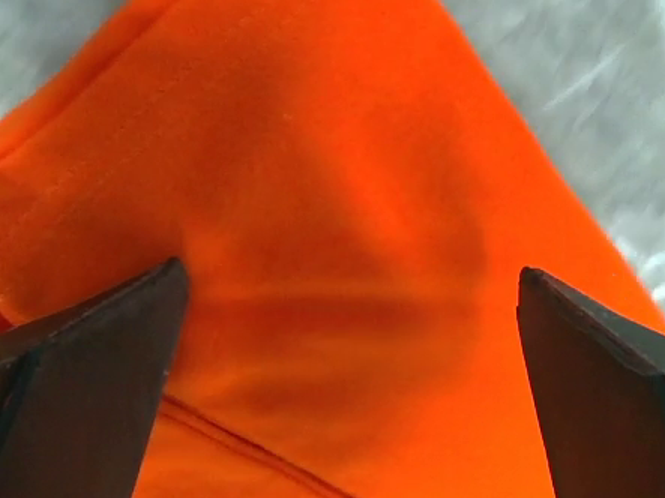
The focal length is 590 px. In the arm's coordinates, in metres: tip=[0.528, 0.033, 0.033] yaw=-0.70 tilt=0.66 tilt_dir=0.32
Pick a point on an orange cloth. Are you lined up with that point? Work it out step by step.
Orange cloth: pixel (279, 120)
Spot straight below the gripper: (334, 262)
Offset right in the image ≈ -0.013 m
Offset up in the image ≈ 0.039 m
Image right, in the arm's axes = (cos(yaw), sin(yaw)) = (cos(-0.70), sin(-0.70)) = (0.765, -0.644)
Image up, in the arm's axes = (-sin(yaw), cos(yaw)) = (0.644, 0.765)
Move = offset right * image right + offset up * image up = -0.013 * (0.765, -0.644) + 0.039 * (0.644, 0.765) = (0.015, 0.038) m
Target = tip + move = (0.528, 0.033) + (0.015, 0.038) = (0.543, 0.071) m
Length of the move = sqrt(0.015^2 + 0.038^2) = 0.041 m
Lined up (within 0.02 m)? 0.041 >= 0.02, so no
